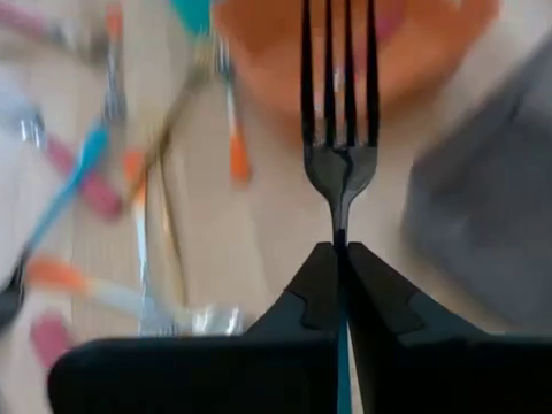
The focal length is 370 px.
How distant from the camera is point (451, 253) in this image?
0.267 meters

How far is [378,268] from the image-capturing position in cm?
8.6

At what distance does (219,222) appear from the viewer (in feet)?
0.986

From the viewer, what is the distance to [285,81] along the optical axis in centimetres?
35.2

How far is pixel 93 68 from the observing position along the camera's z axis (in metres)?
0.390

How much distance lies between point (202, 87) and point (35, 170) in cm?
16.5

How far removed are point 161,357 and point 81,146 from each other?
358mm

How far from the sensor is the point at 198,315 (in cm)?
27.0

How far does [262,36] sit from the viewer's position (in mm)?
345

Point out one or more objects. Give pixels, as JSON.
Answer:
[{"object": "fork", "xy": [339, 168]}]

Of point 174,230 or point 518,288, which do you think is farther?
point 174,230

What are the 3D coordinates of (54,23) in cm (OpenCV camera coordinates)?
(-24.3, -20.2, 42.7)

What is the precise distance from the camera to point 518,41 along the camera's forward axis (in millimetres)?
352

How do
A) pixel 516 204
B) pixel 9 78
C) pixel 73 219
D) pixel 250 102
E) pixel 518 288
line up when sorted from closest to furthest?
pixel 518 288 → pixel 516 204 → pixel 73 219 → pixel 250 102 → pixel 9 78

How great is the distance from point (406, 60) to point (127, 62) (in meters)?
0.279

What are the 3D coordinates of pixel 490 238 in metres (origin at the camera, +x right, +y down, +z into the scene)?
(0.161, 0.024, 0.268)

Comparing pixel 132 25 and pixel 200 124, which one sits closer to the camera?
pixel 200 124

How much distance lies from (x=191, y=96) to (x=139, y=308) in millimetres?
198
